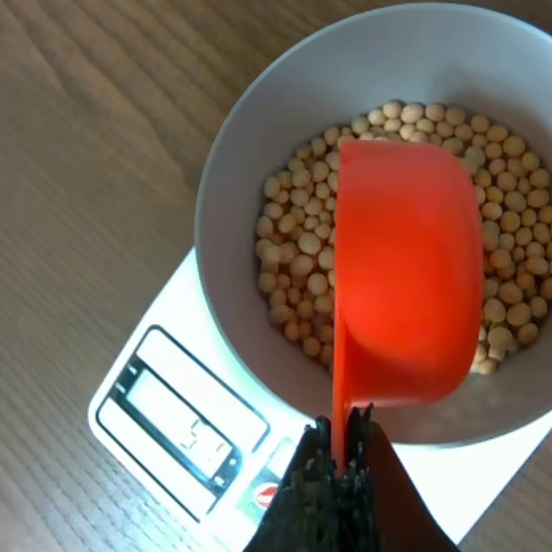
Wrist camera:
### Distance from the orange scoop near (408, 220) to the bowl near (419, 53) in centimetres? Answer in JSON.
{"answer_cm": 7.9}

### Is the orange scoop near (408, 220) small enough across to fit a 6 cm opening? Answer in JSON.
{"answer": true}

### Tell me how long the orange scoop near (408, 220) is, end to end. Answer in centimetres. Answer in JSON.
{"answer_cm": 5.4}

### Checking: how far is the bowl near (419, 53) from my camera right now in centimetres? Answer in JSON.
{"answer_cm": 15.3}

